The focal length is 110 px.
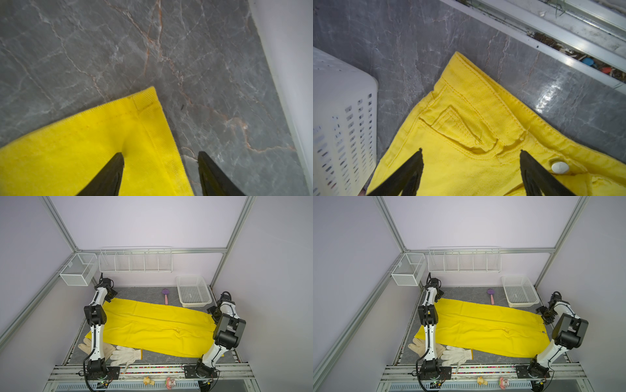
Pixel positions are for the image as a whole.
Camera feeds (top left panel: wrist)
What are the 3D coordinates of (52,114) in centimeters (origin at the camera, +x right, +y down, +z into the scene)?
(-8.4, 1.3, 8.7)

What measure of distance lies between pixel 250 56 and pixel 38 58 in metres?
0.197

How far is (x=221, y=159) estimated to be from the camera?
0.432 ft

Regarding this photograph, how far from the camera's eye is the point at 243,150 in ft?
0.453

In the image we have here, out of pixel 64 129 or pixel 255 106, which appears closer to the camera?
pixel 64 129

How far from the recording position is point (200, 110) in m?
0.117

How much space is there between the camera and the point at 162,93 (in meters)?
0.106

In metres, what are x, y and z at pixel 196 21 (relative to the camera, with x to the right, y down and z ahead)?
(0.036, -0.067, 0.105)

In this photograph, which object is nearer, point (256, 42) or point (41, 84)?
point (41, 84)

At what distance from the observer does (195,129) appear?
11.9 cm

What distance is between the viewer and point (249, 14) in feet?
0.384

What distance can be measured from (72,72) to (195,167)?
0.488 feet

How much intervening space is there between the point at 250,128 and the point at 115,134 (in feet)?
0.517

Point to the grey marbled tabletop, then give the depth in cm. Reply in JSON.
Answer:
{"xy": [84, 51], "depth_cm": 8.7}

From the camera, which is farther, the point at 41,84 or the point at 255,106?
the point at 255,106

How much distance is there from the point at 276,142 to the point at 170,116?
0.529ft

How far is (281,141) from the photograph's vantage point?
152mm

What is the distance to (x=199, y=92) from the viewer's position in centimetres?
11.4
